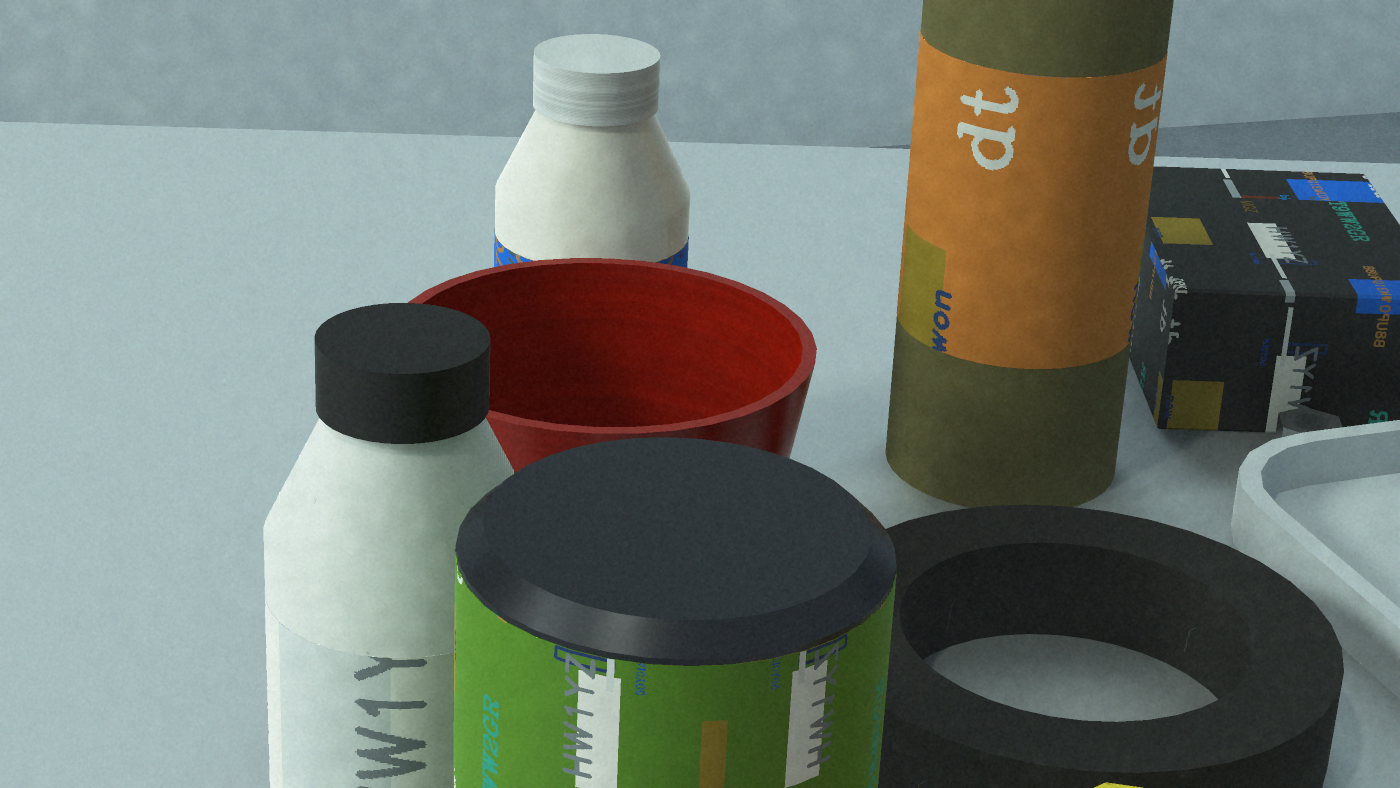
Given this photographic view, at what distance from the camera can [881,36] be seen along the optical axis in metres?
3.641

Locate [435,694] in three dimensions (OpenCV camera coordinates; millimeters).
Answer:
(-46, 52, 460)

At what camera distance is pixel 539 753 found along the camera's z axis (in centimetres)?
38.3

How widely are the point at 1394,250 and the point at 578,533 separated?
40.5 cm

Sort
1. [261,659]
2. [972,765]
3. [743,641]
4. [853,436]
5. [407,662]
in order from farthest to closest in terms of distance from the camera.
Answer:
1. [853,436]
2. [261,659]
3. [972,765]
4. [407,662]
5. [743,641]

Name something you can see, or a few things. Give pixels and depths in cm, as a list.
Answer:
- bottle [376, 550]: 45.0 cm

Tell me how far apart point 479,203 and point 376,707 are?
1.334ft

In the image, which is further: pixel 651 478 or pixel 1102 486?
pixel 1102 486

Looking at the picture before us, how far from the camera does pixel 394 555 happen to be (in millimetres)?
450

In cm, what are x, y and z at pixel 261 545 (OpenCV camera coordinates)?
(-10.5, 3.6, 63.9)

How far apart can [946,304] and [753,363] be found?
3.15 inches

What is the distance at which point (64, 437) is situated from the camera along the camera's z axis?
27.01 inches

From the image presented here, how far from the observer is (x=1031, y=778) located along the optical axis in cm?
52.4

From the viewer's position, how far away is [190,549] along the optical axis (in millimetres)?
635

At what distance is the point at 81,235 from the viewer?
810 millimetres

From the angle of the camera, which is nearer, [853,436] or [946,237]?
[946,237]

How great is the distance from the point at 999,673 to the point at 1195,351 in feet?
0.484

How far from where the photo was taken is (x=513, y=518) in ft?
1.302
